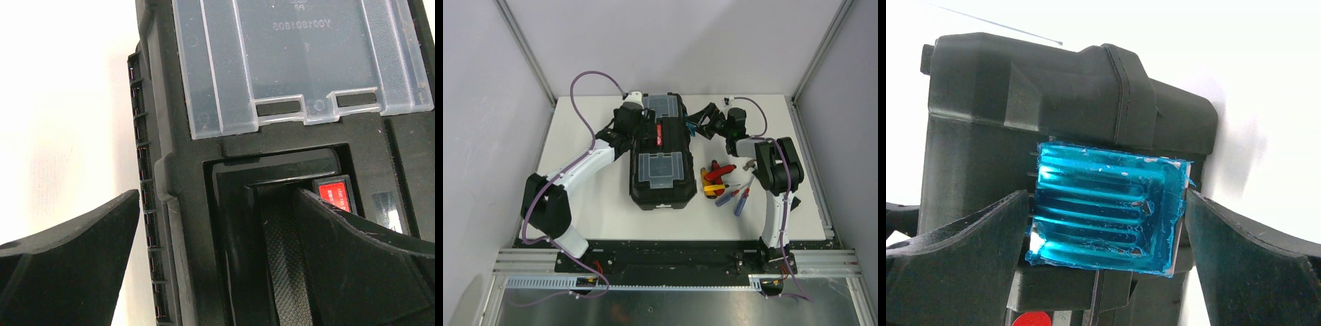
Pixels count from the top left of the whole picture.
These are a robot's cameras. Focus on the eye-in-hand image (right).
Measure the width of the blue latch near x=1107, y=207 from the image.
8.2 cm
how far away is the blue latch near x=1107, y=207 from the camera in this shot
14.8 cm
